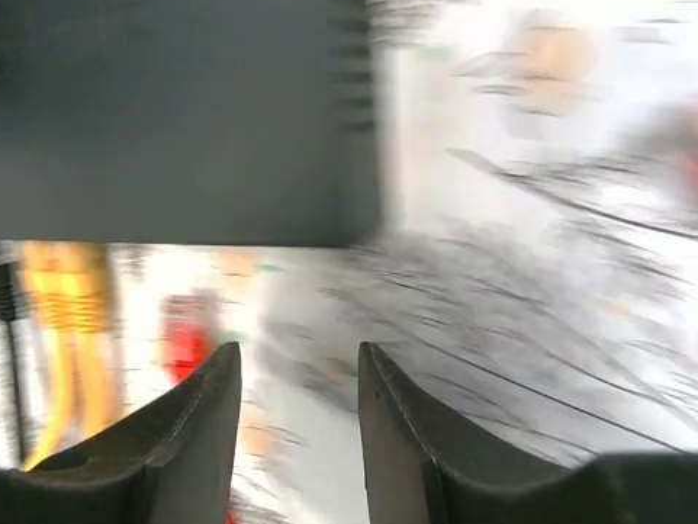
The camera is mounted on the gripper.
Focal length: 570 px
What's the 3D distance point (357, 198) to point (52, 97) in millimeters? Return JSON. -> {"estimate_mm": 86}
What is the depth separation between point (357, 198) and point (90, 395), the farther of the two in millimeters? Return JSON. -> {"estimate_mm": 81}
What distance is point (147, 221) from the camera at in millimeters? Return JSON. -> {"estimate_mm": 141}
how far is point (512, 190) from point (138, 201) in real life
I need it in millimeters. Return JSON. -> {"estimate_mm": 89}
